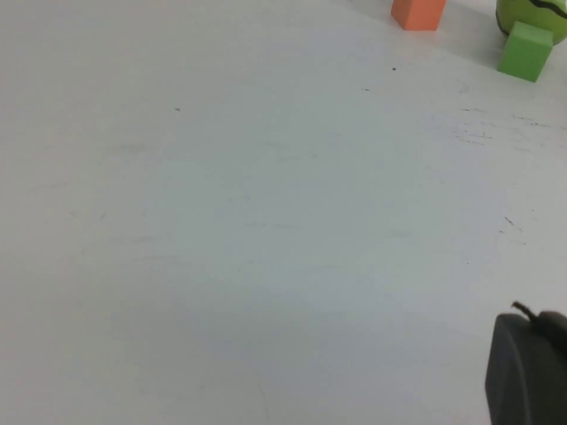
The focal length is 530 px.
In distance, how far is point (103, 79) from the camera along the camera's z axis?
0.367m

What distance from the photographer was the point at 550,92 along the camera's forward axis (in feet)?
1.457

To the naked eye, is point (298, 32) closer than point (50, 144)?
No

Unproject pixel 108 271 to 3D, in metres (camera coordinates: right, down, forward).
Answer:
(-0.080, 0.027, 0.253)

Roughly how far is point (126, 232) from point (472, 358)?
0.177m

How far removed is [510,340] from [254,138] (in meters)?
0.261

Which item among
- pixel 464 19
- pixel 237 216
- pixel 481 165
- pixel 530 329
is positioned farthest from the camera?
pixel 464 19

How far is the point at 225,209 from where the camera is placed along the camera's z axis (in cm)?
29.1

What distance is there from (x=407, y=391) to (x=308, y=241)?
0.304 feet

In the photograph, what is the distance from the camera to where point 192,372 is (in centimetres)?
22.0

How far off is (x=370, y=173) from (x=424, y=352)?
0.420ft

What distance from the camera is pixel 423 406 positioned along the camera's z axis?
0.220m

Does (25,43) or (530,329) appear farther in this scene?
(25,43)

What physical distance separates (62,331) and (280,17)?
0.343 metres

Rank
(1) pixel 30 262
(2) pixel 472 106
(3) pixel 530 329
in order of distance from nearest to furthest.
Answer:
(3) pixel 530 329
(1) pixel 30 262
(2) pixel 472 106

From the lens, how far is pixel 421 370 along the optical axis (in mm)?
232

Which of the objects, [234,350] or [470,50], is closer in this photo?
[234,350]

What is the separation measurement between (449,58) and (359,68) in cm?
9.4

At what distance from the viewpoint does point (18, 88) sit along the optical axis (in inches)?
13.65

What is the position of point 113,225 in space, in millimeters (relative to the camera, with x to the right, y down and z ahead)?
(-85, 7, 274)

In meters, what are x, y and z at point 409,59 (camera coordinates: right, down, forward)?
(0.107, -0.130, 0.451)

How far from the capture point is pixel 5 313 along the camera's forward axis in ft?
0.758

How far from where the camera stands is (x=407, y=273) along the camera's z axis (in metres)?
0.273
